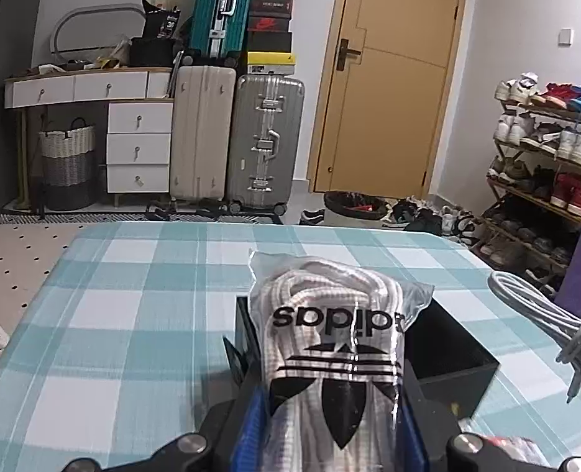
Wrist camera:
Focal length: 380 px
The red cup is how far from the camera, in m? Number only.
no red cup visible
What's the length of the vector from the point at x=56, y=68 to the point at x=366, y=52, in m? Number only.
1.85
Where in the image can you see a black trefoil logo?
x=334, y=388
